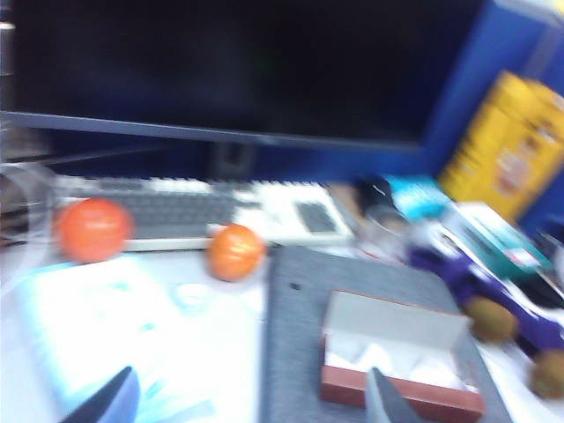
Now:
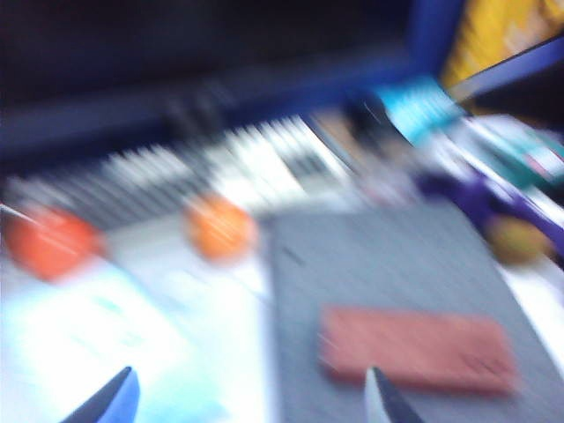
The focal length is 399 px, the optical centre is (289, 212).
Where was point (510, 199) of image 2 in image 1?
[489, 283]
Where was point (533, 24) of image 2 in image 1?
[524, 151]
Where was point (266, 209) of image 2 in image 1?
[276, 244]
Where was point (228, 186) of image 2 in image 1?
[246, 218]
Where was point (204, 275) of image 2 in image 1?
[211, 286]
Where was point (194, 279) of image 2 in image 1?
[202, 287]
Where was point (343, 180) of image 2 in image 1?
[345, 237]
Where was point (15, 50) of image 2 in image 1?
[122, 58]
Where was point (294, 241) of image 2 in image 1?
[298, 274]
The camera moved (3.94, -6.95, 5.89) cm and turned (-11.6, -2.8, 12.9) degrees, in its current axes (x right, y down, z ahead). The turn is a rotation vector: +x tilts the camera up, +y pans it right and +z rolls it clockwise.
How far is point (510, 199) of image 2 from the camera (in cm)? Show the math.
In image 1: (489, 283)
Lens distortion: small
With the camera's turn undone = (489, 283) rotated by (11.6, 2.8, -12.9) degrees = (515, 153)
Parallax in y = 153 − 199 = -46 px
Pixels from centre = 153 − 212 = -59 px
Depth = (focal length × move down − pixels from centre × move ahead) / parallax = (399 × (-6.95) − (-59) × 5.89) / (-46) = (-2773.05 − (-347.51)) / (-46) = -2425.54 / (-46) = 52.7 cm
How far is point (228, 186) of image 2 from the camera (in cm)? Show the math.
In image 1: (246, 218)
Lens distortion: small
With the camera's turn undone = (246, 218) rotated by (11.6, 2.8, -12.9) degrees = (258, 145)
Parallax in y = 145 − 186 = -41 px
Pixels from centre = 145 − 212 = -67 px
Depth = (focal length × move down − pixels from centre × move ahead) / parallax = (399 × (-6.95) − (-67) × 5.89) / (-41) = (-2773.05 − (-394.63)) / (-41) = -2378.42 / (-41) = 58.0 cm
